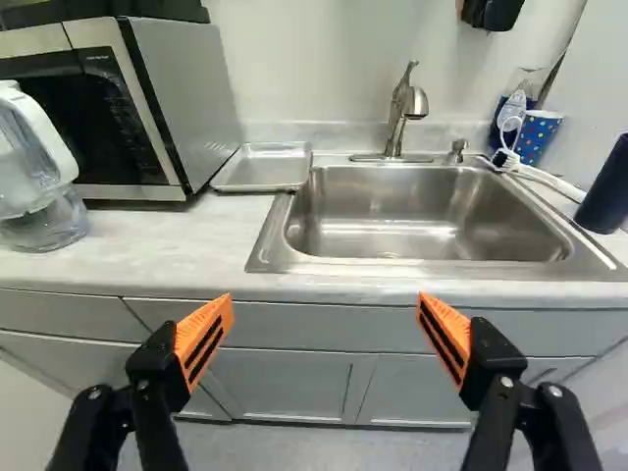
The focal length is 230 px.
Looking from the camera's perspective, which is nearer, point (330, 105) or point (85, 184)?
point (85, 184)

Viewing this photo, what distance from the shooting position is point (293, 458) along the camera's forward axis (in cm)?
80.0

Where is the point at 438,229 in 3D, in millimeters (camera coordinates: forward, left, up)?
(755, -369, 55)

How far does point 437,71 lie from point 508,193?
40.9cm

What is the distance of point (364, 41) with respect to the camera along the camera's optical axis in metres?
0.630

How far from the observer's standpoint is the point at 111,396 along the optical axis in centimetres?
10.1

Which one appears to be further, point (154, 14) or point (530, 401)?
point (154, 14)

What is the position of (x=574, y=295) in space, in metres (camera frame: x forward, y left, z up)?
(0.339, -0.374, -0.074)

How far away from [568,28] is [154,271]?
1126 mm

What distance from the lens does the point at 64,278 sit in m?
0.369

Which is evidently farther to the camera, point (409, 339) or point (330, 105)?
point (330, 105)

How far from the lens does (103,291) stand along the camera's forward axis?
0.373 meters

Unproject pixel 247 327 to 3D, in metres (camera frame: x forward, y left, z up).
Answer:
(0.411, 0.134, -0.143)

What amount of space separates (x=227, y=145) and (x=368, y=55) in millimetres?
472

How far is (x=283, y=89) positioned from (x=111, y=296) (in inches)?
26.97

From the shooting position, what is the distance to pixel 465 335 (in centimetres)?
12.9

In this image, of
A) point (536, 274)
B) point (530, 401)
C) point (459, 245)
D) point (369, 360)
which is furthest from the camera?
point (459, 245)

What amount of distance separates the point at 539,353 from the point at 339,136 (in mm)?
740

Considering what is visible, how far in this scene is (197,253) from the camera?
16.14 inches

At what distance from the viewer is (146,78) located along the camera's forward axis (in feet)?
1.179

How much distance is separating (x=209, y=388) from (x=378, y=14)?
1061 mm

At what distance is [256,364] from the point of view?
492 mm

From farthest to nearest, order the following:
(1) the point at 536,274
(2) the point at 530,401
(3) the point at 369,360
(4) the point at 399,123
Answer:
(4) the point at 399,123 → (3) the point at 369,360 → (1) the point at 536,274 → (2) the point at 530,401
